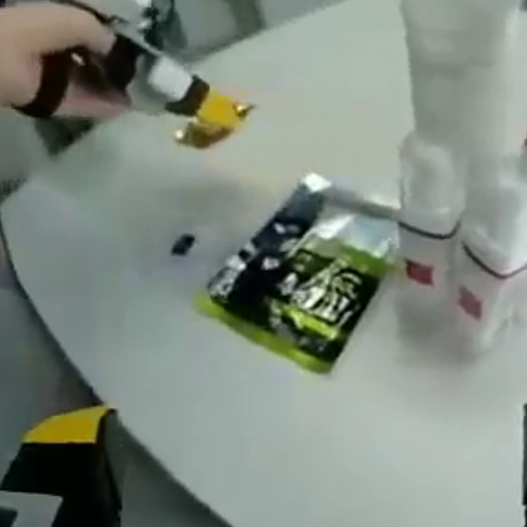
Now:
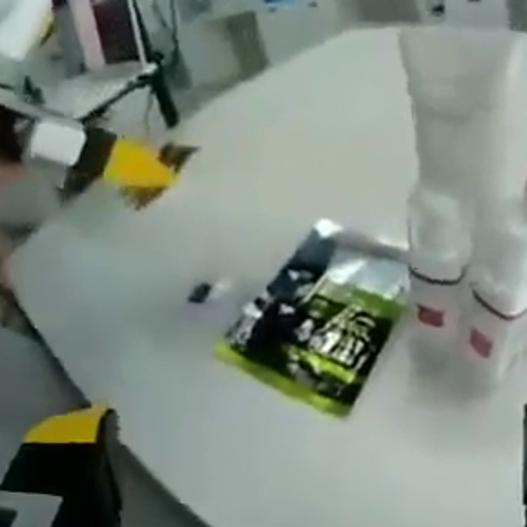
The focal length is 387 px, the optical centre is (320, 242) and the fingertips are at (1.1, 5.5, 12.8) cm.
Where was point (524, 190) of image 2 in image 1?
[521, 149]
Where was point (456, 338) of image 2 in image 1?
[445, 297]
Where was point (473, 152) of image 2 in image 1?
[469, 107]
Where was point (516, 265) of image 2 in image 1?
[511, 223]
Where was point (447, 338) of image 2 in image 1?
[436, 297]
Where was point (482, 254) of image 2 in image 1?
[475, 209]
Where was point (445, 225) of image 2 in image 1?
[438, 177]
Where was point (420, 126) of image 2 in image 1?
[416, 79]
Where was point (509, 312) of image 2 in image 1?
[502, 271]
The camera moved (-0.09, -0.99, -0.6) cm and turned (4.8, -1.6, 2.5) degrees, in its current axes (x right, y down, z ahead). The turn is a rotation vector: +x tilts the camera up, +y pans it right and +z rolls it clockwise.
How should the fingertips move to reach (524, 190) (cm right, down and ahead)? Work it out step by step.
In image 1: (521, 149)
Lens distortion: too large to triangulate
Depth: about 17.0 cm
Right of the camera: about 10.0 cm
Down from the camera: about -2.6 cm
Offset = (right, down, depth) - fingertips = (10.0, -2.6, 17.0) - (1.1, 5.5, 12.8) = (8.9, -8.1, 4.2) cm
Between the fingers? no
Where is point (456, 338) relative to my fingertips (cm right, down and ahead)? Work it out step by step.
In image 1: (445, 297)
Lens distortion: too large to triangulate
Depth: about 20.2 cm
Right of the camera: about 7.6 cm
Down from the camera: about 5.3 cm
Offset = (right, down, depth) - fingertips = (7.6, 5.3, 20.2) - (1.1, 5.5, 12.8) = (6.5, -0.2, 7.4) cm
Between the fingers? no
